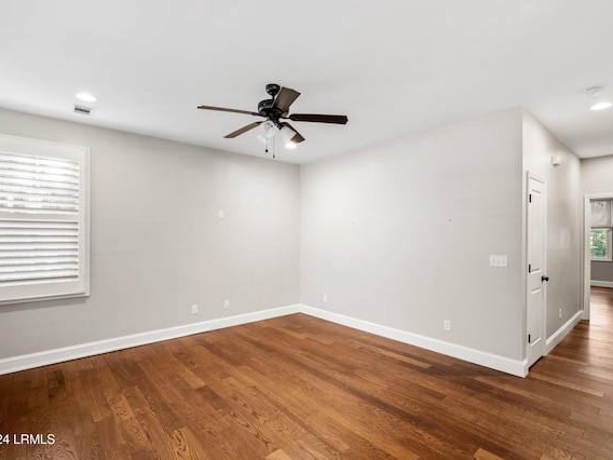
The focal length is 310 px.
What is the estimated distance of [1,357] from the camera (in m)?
3.40

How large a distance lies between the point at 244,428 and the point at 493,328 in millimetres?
2746

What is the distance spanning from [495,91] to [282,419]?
343cm

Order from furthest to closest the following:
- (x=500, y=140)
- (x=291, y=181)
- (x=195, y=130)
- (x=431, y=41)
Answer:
(x=291, y=181)
(x=195, y=130)
(x=500, y=140)
(x=431, y=41)

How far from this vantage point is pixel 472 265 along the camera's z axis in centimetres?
355

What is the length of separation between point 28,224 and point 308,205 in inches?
152

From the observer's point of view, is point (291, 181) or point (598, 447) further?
point (291, 181)

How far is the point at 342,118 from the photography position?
2611 mm

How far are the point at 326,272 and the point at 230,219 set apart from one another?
186cm

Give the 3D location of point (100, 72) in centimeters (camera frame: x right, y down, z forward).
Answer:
(-171, -131, 266)

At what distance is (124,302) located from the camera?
4.13 m

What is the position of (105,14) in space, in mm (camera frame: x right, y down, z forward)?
(-1224, -1312, 1940)

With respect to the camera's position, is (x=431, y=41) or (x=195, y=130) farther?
(x=195, y=130)

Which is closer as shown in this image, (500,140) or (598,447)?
(598,447)

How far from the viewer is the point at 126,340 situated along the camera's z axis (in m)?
4.12

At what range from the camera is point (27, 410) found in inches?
105

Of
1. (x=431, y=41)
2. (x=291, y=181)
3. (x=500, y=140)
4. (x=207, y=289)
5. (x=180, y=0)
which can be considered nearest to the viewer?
(x=180, y=0)

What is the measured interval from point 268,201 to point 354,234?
168 cm

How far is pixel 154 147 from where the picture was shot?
14.4ft

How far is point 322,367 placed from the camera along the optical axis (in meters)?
3.46

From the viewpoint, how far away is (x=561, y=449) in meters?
2.07

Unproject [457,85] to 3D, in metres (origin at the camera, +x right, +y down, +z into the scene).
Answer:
(1.35, -1.29, 2.76)

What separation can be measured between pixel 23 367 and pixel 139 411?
1891 mm
